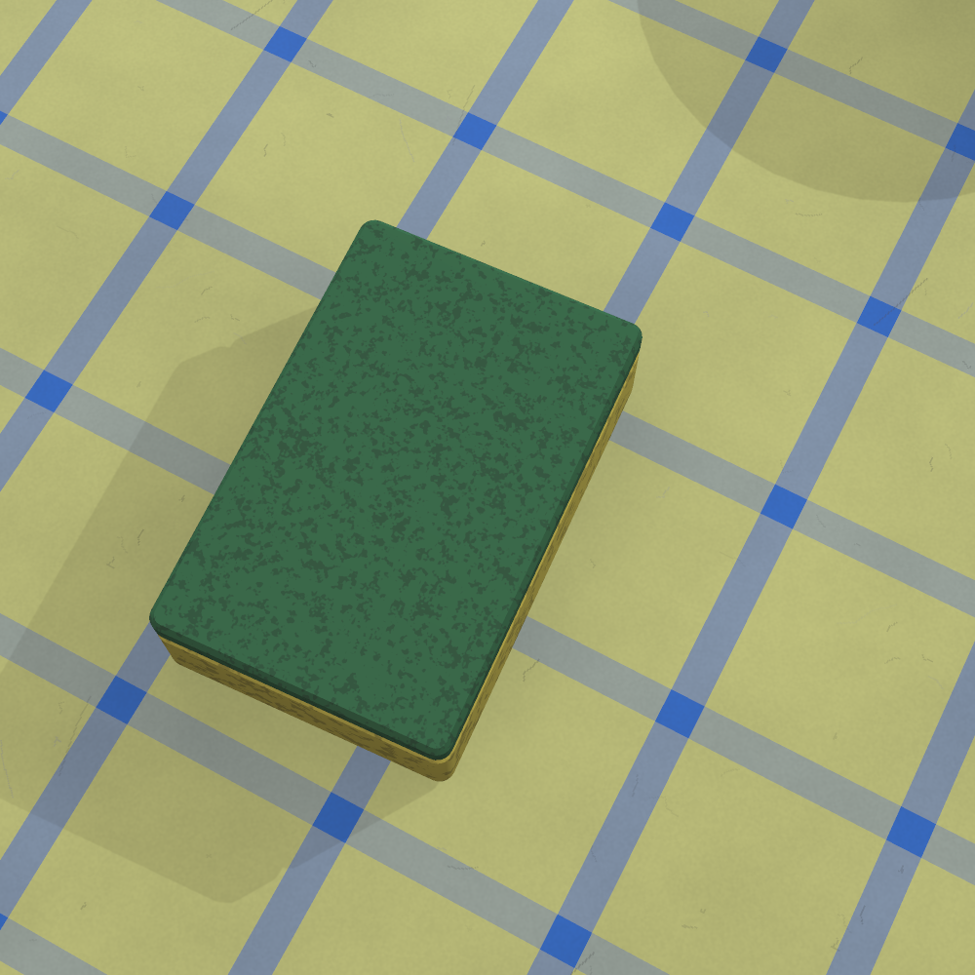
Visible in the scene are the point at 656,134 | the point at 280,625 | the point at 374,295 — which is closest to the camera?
the point at 280,625

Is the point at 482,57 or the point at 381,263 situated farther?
the point at 482,57

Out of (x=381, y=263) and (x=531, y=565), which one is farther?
(x=381, y=263)

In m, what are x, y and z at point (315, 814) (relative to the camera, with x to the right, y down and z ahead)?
(-0.032, 0.061, 0.321)

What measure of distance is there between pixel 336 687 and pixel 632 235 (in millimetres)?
122

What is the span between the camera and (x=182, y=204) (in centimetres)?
36.7

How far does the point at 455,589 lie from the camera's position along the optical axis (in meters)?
0.309

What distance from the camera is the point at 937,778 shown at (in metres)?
0.323

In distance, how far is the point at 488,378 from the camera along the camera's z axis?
0.324 metres

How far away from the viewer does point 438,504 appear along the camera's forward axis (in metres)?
0.315

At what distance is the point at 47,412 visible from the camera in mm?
350

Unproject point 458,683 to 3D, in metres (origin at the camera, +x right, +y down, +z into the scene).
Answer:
(-0.005, 0.035, 0.303)

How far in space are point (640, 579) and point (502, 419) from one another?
0.044m

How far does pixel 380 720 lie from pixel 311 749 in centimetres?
3.0

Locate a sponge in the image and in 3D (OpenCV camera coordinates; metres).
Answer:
[400,498], at (-0.016, 0.002, 0.315)

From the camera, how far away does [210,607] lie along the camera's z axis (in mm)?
308

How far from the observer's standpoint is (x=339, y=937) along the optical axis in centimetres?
31.3

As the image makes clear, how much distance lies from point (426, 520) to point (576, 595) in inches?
1.54
